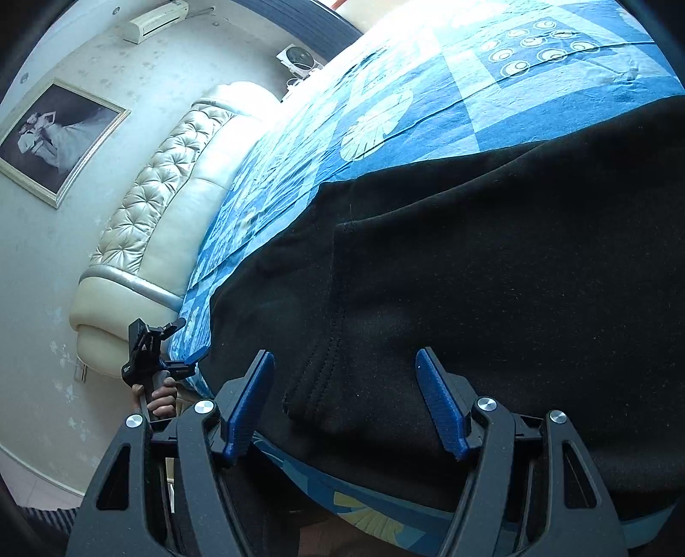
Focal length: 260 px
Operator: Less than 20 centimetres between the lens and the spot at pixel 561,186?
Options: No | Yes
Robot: Yes
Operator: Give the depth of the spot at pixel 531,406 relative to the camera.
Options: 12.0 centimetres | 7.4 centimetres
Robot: 7.4 centimetres
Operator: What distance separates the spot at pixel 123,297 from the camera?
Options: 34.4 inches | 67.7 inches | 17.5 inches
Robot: 34.4 inches
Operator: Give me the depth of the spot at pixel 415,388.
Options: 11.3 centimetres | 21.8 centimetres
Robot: 11.3 centimetres
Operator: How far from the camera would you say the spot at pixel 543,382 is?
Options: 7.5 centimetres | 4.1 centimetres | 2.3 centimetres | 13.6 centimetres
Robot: 7.5 centimetres
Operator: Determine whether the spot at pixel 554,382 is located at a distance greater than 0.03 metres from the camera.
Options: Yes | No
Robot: Yes
